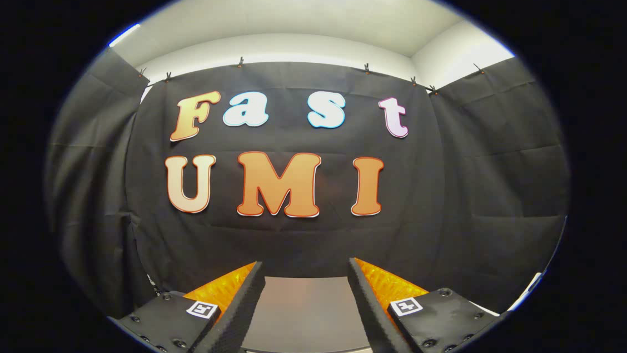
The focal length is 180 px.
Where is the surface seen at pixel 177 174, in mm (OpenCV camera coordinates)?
(-682, -25, 710)

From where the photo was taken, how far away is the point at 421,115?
94.4 cm

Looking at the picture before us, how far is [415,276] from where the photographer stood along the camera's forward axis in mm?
788

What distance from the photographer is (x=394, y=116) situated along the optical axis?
906 mm

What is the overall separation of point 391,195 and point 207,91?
121.3 centimetres

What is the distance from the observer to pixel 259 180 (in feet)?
2.522

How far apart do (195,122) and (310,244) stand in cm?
92.6

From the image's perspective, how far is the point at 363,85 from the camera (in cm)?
92.0

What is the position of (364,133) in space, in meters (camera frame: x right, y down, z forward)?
(0.263, -0.256, 0.866)

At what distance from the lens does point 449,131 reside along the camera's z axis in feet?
2.861

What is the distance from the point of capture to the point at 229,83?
81.1cm

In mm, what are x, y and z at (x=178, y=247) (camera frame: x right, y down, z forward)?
(-710, 416, 667)

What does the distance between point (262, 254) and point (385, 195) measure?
0.680m

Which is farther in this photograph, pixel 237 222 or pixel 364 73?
pixel 364 73

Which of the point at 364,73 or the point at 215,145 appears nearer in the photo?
the point at 215,145

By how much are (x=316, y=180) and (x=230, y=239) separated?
20.24 inches

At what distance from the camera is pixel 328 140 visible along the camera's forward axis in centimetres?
83.6

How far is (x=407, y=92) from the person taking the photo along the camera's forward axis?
3.177 feet

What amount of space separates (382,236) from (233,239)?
730 mm

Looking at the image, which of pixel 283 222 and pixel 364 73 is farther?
pixel 364 73

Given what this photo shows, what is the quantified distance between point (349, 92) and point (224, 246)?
3.720 feet
